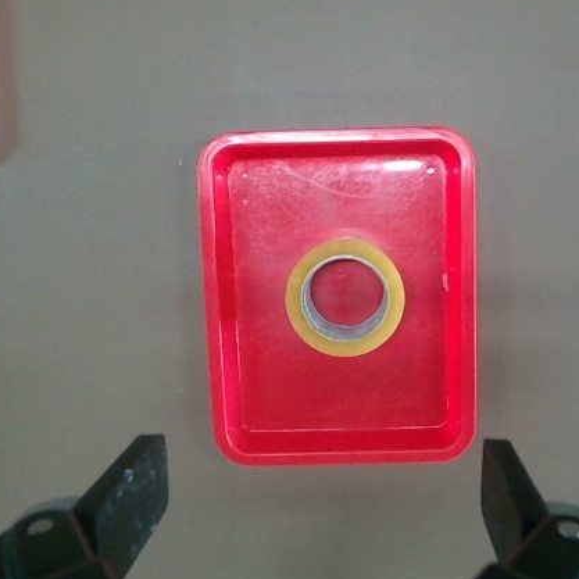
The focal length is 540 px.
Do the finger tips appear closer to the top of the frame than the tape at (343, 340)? no
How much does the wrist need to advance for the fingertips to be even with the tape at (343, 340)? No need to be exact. 13in
